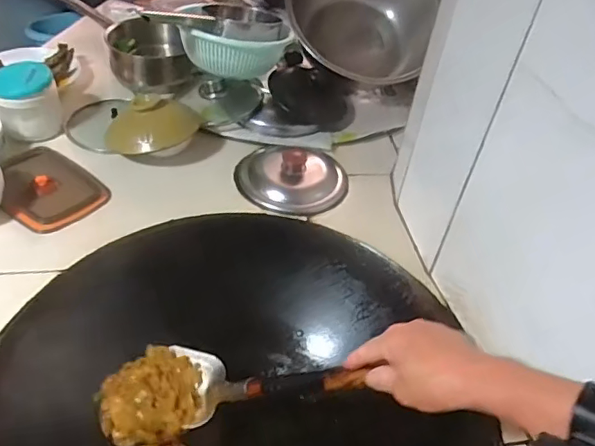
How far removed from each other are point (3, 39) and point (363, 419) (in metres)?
1.469

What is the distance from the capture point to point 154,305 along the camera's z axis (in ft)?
2.481

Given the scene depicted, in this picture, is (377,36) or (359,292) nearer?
(359,292)

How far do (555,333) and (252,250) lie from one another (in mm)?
434

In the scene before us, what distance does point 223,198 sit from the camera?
82.7cm

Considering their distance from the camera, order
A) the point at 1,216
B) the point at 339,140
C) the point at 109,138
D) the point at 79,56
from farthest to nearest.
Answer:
the point at 79,56
the point at 339,140
the point at 109,138
the point at 1,216

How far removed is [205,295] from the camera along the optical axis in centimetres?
78.8

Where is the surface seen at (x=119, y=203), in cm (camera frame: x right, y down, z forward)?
(-27.2, -3.0, 79.7)

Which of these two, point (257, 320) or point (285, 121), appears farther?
point (285, 121)

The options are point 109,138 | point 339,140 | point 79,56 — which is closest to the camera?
point 109,138

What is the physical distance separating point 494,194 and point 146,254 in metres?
0.480

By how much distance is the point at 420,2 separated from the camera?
1.025 meters

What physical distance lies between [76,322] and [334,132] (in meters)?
0.548

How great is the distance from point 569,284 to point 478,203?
0.143m

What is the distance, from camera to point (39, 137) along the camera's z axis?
2.926ft

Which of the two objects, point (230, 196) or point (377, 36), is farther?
point (377, 36)

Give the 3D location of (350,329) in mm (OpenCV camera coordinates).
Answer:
(79, 160, 782)

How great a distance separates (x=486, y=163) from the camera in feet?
1.954

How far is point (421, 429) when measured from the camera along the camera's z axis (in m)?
0.671

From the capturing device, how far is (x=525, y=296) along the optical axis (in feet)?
1.911

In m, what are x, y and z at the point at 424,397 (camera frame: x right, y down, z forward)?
(0.097, 0.133, 0.399)

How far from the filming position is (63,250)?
726mm

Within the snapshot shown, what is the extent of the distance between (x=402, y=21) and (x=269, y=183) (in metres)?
0.484
